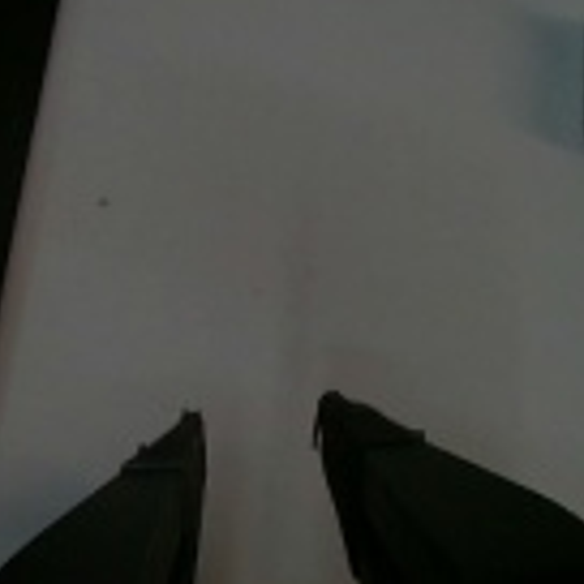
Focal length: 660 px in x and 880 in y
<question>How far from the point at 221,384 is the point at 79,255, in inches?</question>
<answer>It comes to 1.9 inches.</answer>
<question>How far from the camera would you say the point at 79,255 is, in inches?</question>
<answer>7.3 inches, roughly.</answer>
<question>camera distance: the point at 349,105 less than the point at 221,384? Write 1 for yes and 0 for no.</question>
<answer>0</answer>
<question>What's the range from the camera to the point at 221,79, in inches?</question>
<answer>Around 8.2 inches.</answer>
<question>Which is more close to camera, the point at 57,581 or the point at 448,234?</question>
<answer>Looks like the point at 57,581.</answer>
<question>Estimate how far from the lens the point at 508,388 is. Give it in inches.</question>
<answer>It's about 8.2 inches away.</answer>
